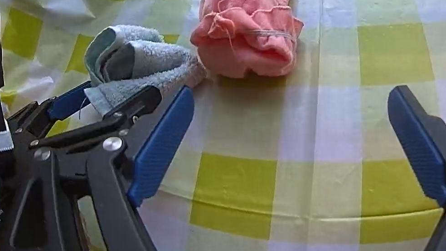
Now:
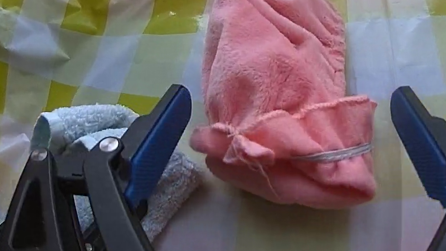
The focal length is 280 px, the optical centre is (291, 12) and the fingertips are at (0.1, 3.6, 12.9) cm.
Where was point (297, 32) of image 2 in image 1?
out of view
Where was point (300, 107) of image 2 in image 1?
[252, 12]
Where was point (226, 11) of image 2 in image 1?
out of view
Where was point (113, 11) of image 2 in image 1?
out of view
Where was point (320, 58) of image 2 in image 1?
out of view
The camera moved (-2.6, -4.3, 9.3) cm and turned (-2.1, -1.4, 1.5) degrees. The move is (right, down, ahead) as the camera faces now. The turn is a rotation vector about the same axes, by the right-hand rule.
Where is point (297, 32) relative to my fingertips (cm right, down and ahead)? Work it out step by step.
Same point in image 1: out of view, so can't triangulate
Estimated depth ≈ 13.0 cm
Right of the camera = (x - centre x) * depth / focal length = (297 - 291) * 13.0 / 280 = 0.3 cm
Down from the camera = (y - centre y) * depth / focal length = (32 - 12) * 13.0 / 280 = 0.9 cm
Offset = (right, down, depth) - fingertips = (0.3, 0.9, 13.0) - (0.1, 3.6, 12.9) = (0.2, -2.7, 0.1) cm
Between the fingers? no
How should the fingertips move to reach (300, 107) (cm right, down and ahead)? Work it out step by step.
Same point in image 1: (252, 12)
Lens distortion: small
Without the rotation = (252, 12) rotated by (2.1, 1.4, -1.5) degrees = (259, 3)
Parallax in y = 3 - 107 = -104 px
Pixels from centre = 3 - 12 = -9 px
Depth = (focal length * move down - pixels from centre * move ahead) / parallax = (280 * (-4.3) - (-9) * 9.3) / (-104) = (-1204 - (-83.7)) / (-104) = -1120.3 / (-104) = 10.8 cm
Right of the camera = (x - centre x) * depth / focal length = (300 - 291) * 10.8 / 280 = 0.3 cm
Down from the camera = (y - centre y) * depth / focal length = (107 - 12) * 10.8 / 280 = 3.7 cm
Offset = (right, down, depth) - fingertips = (0.3, 3.7, 10.8) - (0.1, 3.6, 12.9) = (0.2, 0.1, -2.1) cm
Between the fingers? yes
